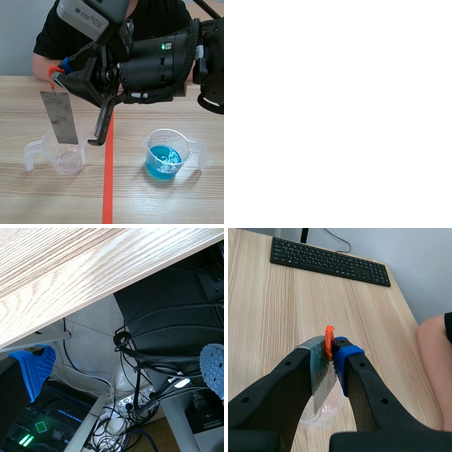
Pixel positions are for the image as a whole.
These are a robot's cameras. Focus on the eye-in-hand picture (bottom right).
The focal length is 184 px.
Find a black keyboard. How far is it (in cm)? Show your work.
Pixel: (329, 260)
Edges: (271, 249), (387, 274)
Size in pixels = √((387 - 271)² + (274 - 249)²) = 119 px
Actual size ≈ 40.8 cm
Distance from the camera = focal length · actual size / size in pixels = 184 · 40.8 / 119 = 63.1 cm
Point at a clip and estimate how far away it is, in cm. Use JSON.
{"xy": [329, 342], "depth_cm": 12.7}
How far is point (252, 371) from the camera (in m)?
0.342
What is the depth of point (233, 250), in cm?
49.9
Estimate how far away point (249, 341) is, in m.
0.371
